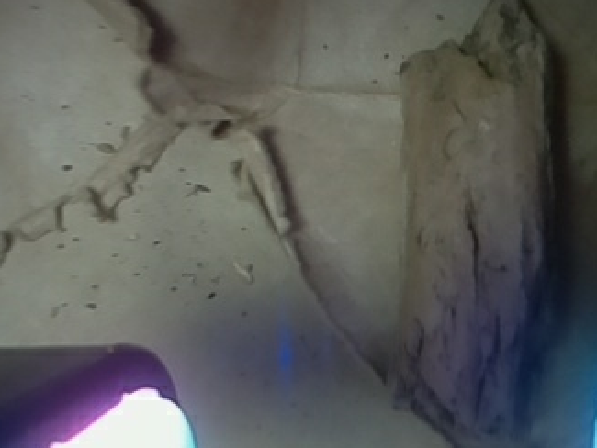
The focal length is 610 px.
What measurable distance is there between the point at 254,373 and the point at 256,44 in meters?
0.056

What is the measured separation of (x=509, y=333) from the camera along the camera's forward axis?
0.094 m

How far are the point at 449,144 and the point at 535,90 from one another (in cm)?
1.6

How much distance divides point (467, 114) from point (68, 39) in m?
0.071

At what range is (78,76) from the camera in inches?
4.32

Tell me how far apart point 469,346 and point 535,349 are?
1.1 centimetres

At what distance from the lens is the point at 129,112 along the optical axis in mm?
109

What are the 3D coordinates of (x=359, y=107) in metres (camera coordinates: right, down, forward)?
(0.010, -0.019, 0.100)

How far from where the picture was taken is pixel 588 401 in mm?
97

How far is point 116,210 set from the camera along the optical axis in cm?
11.0

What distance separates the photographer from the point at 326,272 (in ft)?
0.341

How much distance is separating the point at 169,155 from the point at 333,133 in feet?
0.095

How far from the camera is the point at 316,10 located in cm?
10.0

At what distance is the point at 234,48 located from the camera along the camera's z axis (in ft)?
0.331

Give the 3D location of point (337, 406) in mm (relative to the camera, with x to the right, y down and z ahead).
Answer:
(6, 31, 106)

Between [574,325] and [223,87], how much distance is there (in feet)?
0.231

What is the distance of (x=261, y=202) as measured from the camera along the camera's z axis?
0.106 m

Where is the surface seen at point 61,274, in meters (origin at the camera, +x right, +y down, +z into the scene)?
(-0.042, 0.009, 0.112)
